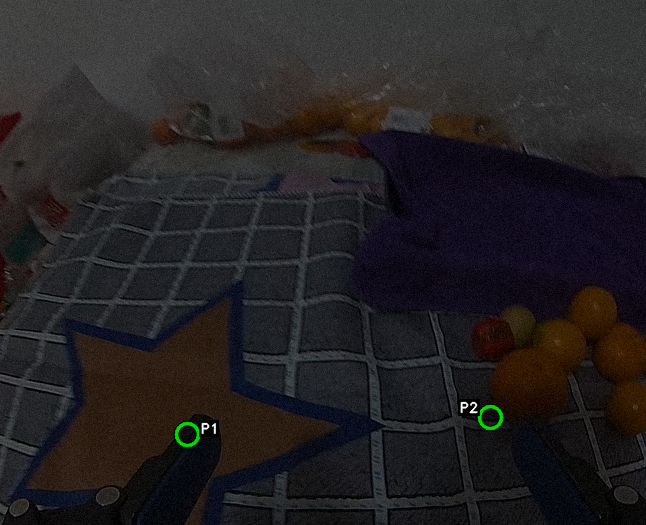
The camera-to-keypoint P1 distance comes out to 0.088m.
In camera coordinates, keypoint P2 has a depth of 0.156m.
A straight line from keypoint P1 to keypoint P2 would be 0.143m long.
